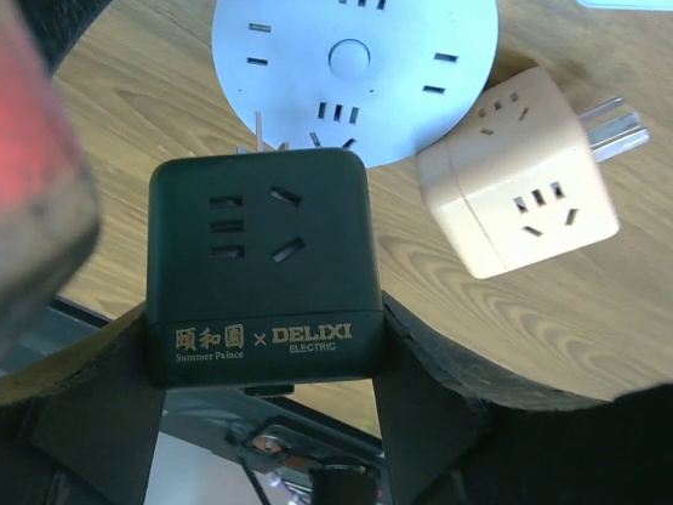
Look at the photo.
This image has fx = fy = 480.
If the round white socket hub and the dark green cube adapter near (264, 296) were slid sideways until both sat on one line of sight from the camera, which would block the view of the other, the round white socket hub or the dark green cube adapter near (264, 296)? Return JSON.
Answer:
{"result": "the dark green cube adapter"}
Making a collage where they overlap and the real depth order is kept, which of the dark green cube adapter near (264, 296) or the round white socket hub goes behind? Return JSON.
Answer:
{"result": "the round white socket hub"}
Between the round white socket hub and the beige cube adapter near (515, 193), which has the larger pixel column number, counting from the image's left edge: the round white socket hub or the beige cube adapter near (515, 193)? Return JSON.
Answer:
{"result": "the beige cube adapter"}
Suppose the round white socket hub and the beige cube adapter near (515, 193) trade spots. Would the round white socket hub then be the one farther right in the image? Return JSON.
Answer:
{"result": "yes"}
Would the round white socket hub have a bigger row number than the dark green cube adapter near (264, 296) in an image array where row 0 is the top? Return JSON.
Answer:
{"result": "no"}
